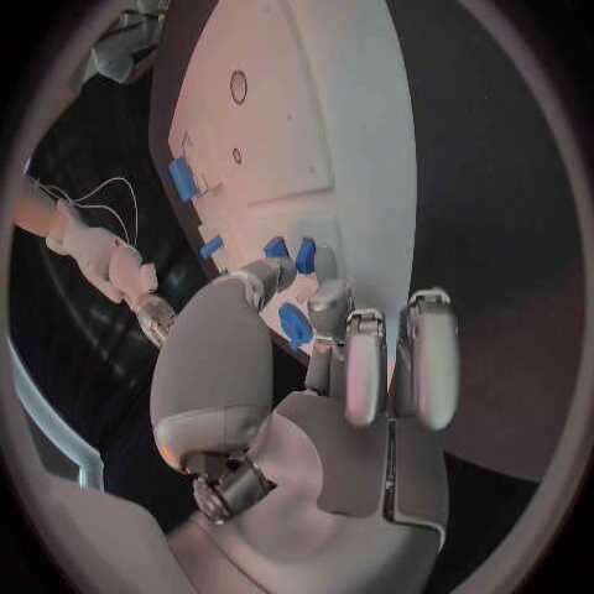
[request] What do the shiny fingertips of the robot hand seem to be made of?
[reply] Metal or metallic-looking plastic
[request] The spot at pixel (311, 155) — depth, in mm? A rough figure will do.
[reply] 91
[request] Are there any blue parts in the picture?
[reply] Yes, there are several small blue pieces.
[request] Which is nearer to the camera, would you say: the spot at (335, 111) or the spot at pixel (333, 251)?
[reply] spot at (335, 111)
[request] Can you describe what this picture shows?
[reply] A grey robotic hand, seen through a round fisheye view, reaches toward small blue pieces on a pale surface, with a whitish hand-like object off to the left.
